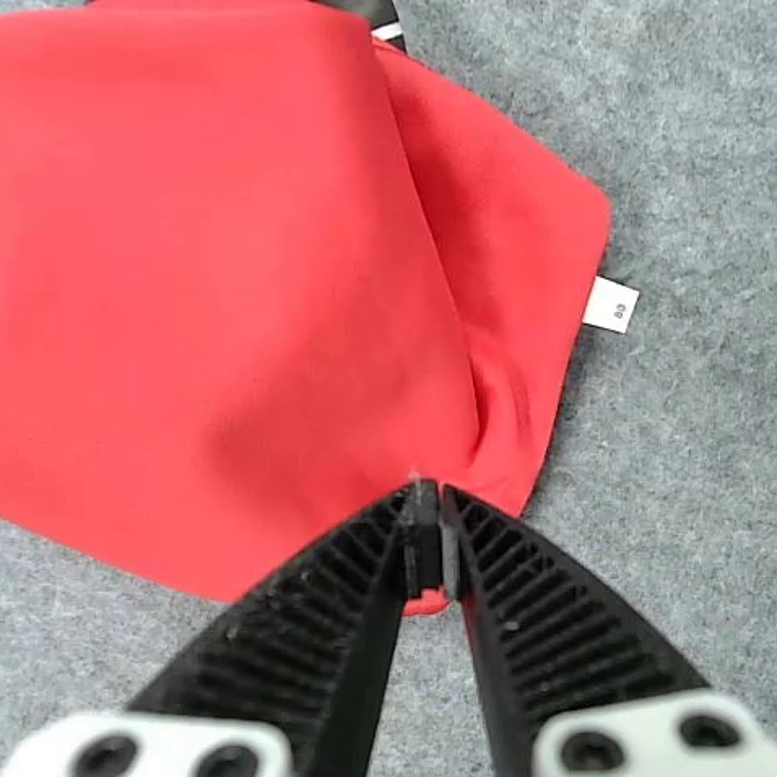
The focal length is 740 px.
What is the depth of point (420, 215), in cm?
19.8
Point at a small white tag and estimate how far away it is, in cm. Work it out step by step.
Pixel: (610, 304)
Endpoints: (589, 298), (632, 313)
Span in the image = √((632 − 589)² + (313 − 298)²) = 46 px
Physical span ≈ 1.5 cm
Depth = focal length × physical span / span in the image = 740 × 1.5 / 46 = 24.1 cm
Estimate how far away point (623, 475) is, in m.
0.265
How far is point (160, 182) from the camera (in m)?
0.173
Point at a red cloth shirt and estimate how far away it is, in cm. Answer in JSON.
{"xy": [278, 275], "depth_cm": 17.7}
